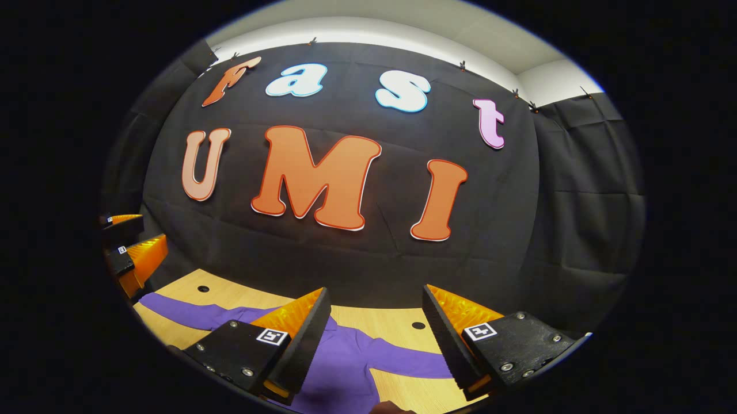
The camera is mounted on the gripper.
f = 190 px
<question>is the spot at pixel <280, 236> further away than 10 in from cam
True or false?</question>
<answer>True.</answer>
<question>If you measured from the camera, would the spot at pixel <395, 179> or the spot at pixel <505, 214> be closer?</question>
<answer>spot at pixel <395, 179></answer>
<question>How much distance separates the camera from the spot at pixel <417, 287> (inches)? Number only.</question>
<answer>26.0</answer>
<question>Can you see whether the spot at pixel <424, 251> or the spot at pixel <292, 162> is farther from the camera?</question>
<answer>spot at pixel <424, 251></answer>
